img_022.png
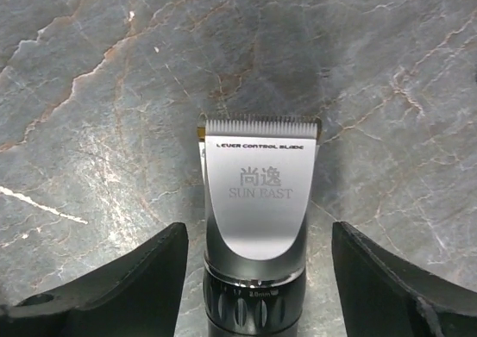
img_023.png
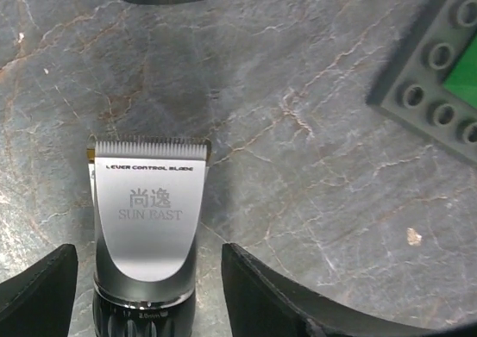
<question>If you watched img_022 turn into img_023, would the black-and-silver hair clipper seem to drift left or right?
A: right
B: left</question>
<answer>B</answer>
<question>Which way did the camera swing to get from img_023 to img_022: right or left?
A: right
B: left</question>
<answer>B</answer>
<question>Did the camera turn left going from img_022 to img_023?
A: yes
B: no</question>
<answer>B</answer>
